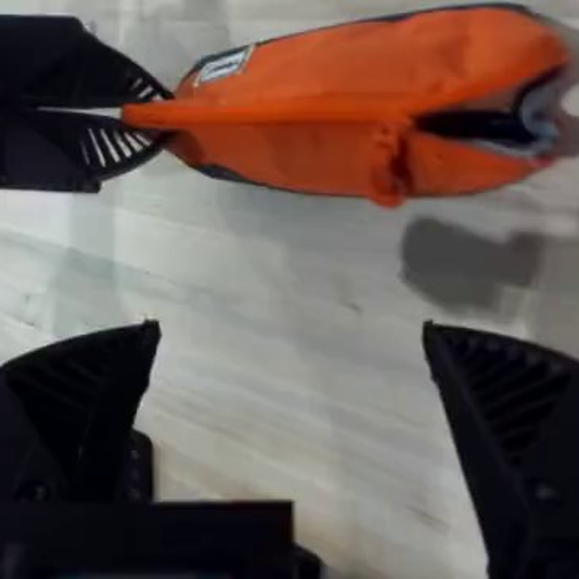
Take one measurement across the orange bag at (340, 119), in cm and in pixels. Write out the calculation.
Actual size ≈ 19.8 cm
Opposite edges: (170, 149), (552, 84)
Size in the image = √((552 − 170)² + (149 − 84)²) = 387 px
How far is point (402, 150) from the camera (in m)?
0.238
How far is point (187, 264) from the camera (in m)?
0.436
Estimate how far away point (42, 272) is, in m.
0.540
